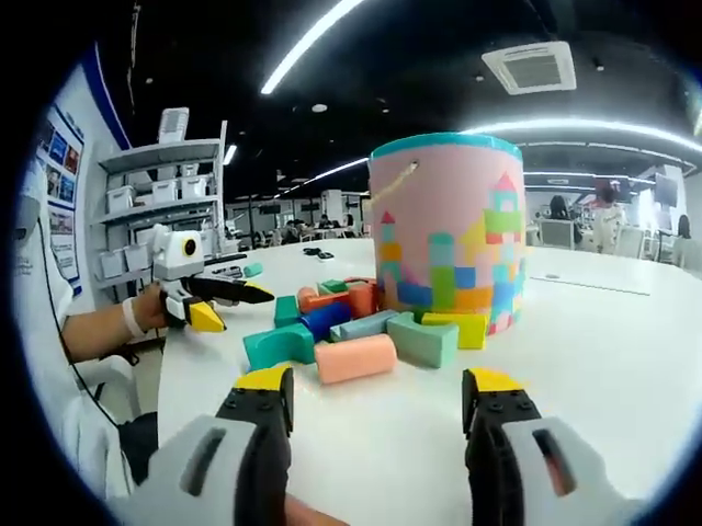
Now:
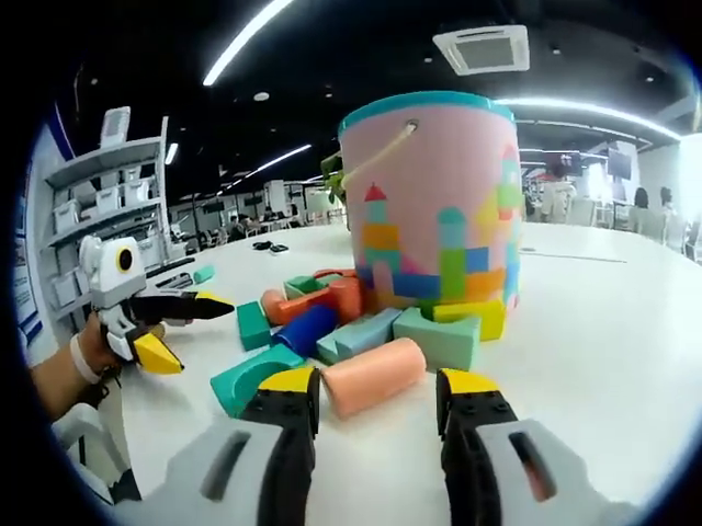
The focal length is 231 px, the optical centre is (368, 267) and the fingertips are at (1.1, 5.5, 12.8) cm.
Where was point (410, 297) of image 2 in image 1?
[409, 304]
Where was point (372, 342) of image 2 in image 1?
[365, 332]
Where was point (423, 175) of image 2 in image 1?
[421, 205]
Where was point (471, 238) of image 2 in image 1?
[459, 258]
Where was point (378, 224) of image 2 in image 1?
[389, 242]
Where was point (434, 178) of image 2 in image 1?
[430, 207]
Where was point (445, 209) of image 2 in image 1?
[438, 233]
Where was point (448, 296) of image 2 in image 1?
[438, 306]
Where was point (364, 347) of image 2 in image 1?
[358, 335]
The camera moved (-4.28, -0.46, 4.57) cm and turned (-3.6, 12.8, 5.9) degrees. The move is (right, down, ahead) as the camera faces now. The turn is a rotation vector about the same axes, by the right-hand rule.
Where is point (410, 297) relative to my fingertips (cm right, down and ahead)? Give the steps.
In image 1: (409, 304)
Lens distortion: small
With the camera's turn undone = (409, 304) rotated by (3.6, -12.8, -5.9) degrees = (360, 287)
Disparity in x = 360 - 410 = -50 px
Pixels from centre = 360 - 368 = -8 px
Depth = (focal length * move right - pixels from centre * move ahead) / disparity = (231 * (-4.28) - (-8) * 4.57) / (-50) = (-988.68 - (-36.56)) / (-50) = -952.12 / (-50) = 19.0 cm
Right of the camera = (x - centre x) * depth / focal length = (410 - 368) * 19.0 / 231 = 3.5 cm
Down from the camera = (y - centre y) * depth / focal length = (297 - 267) * 19.0 / 231 = 2.5 cm
Offset = (right, down, depth) - fingertips = (3.5, 2.5, 19.0) - (1.1, 5.5, 12.8) = (2.4, -3.0, 6.2) cm
Between the fingers? no
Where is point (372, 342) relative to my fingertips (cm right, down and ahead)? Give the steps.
In image 1: (365, 332)
Lens distortion: small
With the camera's turn undone = (365, 332) rotated by (3.6, -12.8, -5.9) degrees = (319, 321)
Disparity in x = 319 - 372 = -53 px
Pixels from centre = 319 - 368 = -49 px
Depth = (focal length * move right - pixels from centre * move ahead) / disparity = (231 * (-4.28) - (-49) * 4.57) / (-53) = (-988.68 - (-223.93)) / (-53) = -764.75 / (-53) = 14.4 cm
Right of the camera = (x - centre x) * depth / focal length = (372 - 368) * 14.4 / 231 = 0.2 cm
Down from the camera = (y - centre y) * depth / focal length = (342 - 267) * 14.4 / 231 = 4.7 cm
Offset = (right, down, depth) - fingertips = (0.2, 4.7, 14.4) - (1.1, 5.5, 12.8) = (-0.9, -0.8, 1.6) cm
Between the fingers? no
